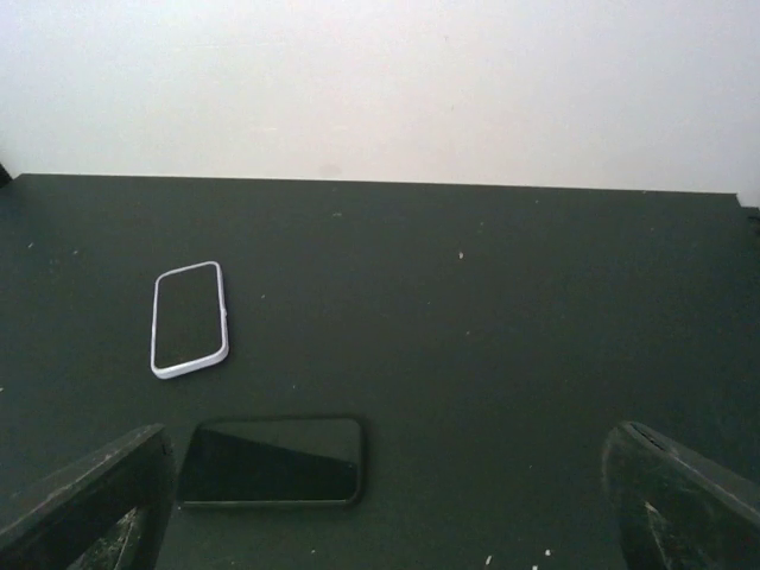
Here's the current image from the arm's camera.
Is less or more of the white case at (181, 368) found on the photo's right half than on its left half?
Less
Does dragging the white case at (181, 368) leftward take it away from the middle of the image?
Yes
